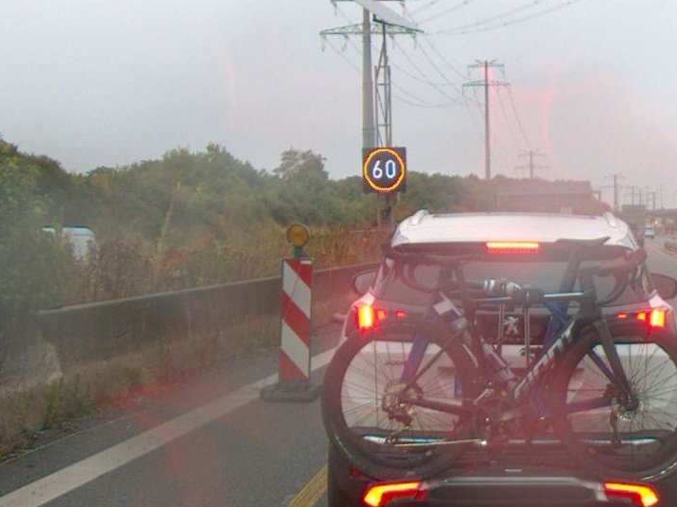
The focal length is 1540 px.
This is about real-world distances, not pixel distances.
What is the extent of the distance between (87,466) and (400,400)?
4.09 meters

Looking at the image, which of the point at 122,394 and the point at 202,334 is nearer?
the point at 122,394

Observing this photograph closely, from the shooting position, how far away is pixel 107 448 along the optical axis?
10.8 meters

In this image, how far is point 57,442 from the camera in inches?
441

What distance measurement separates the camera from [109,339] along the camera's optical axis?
13.8 metres

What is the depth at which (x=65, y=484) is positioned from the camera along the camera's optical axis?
30.9 feet

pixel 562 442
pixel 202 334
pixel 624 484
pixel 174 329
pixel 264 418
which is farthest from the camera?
pixel 202 334

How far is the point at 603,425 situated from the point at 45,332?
6286 mm

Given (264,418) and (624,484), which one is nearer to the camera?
(624,484)

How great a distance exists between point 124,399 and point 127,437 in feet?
6.20

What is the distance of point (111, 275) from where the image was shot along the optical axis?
49.7 ft

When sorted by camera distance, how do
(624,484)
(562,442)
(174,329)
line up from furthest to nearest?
1. (174,329)
2. (562,442)
3. (624,484)

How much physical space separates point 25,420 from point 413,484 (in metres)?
5.59

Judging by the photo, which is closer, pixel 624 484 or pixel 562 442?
pixel 624 484

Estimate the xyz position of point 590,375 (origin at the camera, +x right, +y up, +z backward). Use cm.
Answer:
(116, -54, -702)

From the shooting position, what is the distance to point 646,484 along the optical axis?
626cm

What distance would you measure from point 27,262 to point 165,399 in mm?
2702

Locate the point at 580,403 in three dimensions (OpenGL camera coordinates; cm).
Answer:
(111, -67, -704)

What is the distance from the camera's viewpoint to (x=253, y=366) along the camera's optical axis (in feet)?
55.9

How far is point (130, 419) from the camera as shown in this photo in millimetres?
12312

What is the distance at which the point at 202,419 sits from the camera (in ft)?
40.7

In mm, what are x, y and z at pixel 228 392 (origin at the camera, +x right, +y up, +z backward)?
(-971, -1194, -14252)

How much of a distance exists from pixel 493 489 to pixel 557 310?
786 mm
